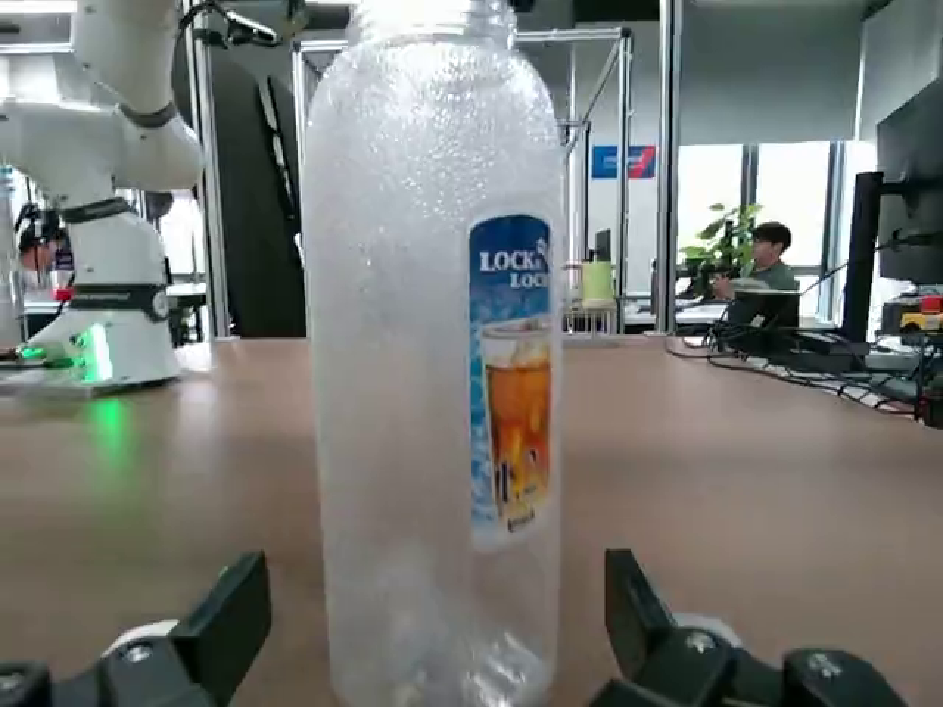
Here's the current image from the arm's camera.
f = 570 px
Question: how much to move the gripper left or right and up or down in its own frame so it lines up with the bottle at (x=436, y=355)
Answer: 2 millimeters left, then 53 millimeters up

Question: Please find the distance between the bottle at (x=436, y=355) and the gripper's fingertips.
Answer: 56 millimeters

